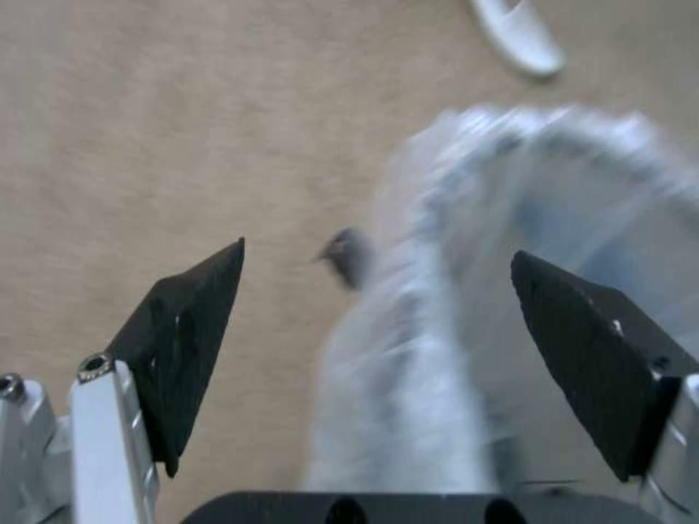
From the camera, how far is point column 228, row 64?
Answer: 627 millimetres.
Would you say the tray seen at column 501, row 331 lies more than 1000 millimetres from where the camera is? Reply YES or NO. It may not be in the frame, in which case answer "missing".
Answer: missing
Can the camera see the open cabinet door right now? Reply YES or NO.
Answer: NO.
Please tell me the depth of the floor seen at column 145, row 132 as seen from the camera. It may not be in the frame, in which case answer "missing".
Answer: 534 millimetres.
